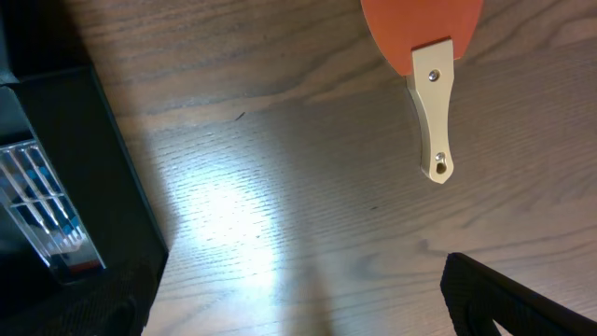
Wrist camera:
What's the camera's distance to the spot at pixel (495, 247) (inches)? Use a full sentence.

The spot at pixel (495, 247) is at a depth of 14.1 in.

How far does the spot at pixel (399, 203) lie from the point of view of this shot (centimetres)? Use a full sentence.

In camera coordinates, the spot at pixel (399, 203) has a depth of 31.2 cm.

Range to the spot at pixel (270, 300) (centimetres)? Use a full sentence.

The spot at pixel (270, 300) appears at a camera distance of 34.1 cm.

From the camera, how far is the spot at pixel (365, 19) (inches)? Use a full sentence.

The z-distance from the camera to the spot at pixel (365, 19) is 9.2 in.

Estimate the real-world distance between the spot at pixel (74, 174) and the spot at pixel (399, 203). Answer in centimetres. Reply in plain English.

Straight-line distance, the spot at pixel (74, 174) to the spot at pixel (399, 203): 27.6 cm.

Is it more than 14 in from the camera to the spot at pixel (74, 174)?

no

